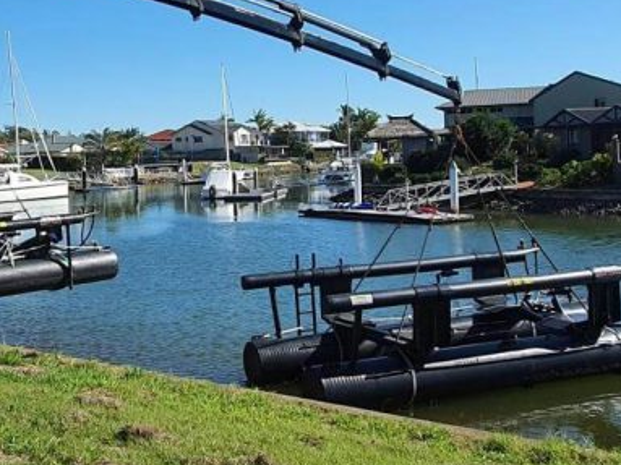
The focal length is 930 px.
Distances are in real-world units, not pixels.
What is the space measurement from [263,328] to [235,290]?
615 centimetres

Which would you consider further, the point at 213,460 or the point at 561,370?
the point at 561,370

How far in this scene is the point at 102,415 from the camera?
853 centimetres

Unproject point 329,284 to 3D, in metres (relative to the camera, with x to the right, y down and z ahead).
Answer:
(0.25, 0.78, 14.82)

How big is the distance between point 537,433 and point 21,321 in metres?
12.0

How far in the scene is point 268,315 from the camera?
70.4ft

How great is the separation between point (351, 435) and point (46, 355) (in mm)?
5567

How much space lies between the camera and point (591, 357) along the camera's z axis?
50.5ft

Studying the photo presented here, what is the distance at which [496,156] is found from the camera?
234 ft

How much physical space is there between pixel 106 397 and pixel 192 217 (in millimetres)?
55813

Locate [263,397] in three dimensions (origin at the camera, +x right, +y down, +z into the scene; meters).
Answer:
(-0.57, 1.85, 10.85)

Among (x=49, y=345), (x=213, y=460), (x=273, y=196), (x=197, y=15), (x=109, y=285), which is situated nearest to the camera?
(x=213, y=460)

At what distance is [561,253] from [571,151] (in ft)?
120

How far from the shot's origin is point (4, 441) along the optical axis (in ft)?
23.7

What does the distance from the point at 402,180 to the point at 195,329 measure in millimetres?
55545

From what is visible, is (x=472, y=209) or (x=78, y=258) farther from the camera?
(x=472, y=209)

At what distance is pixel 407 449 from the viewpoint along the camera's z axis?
27.9ft

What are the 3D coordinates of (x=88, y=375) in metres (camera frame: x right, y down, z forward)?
(-2.70, 1.72, 11.20)

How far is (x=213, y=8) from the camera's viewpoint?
1232 cm

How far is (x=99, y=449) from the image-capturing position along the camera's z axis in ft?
23.6

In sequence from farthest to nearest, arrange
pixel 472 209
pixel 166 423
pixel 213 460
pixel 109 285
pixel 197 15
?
pixel 472 209 > pixel 109 285 > pixel 197 15 > pixel 166 423 > pixel 213 460

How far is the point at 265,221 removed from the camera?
61265 mm

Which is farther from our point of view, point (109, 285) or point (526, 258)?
point (109, 285)
